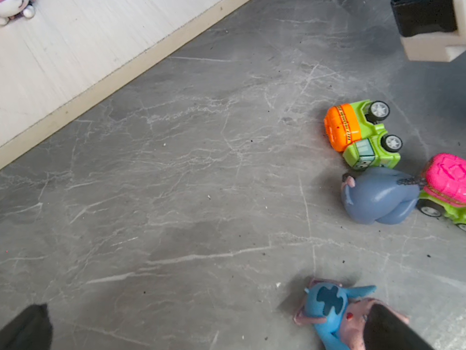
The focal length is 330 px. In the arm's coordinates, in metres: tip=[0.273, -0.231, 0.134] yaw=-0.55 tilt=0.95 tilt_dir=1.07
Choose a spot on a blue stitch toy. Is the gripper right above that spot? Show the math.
Blue stitch toy: pixel (331, 315)
Spot straight below the gripper: (217, 322)
Error right in the image ~ 0.063 m
Error up in the image ~ 0.002 m
Image right, in the arm's axes = (cos(yaw), sin(yaw)) = (cos(-0.55), sin(-0.55)) = (0.853, -0.523)
Image up, in the arm's axes = (-sin(yaw), cos(yaw)) = (0.523, 0.853)
Move = error right * image right + error up * image up = 0.063 * (0.853, -0.523) + 0.002 * (0.523, 0.853) = (0.055, -0.031) m
Goal = tip + move = (0.273, -0.231) + (0.055, -0.031) = (0.328, -0.262) m
Length of the move = sqrt(0.055**2 + (-0.031)**2) = 0.063 m
Lined up (within 0.02 m)? 0.063 >= 0.02, so no
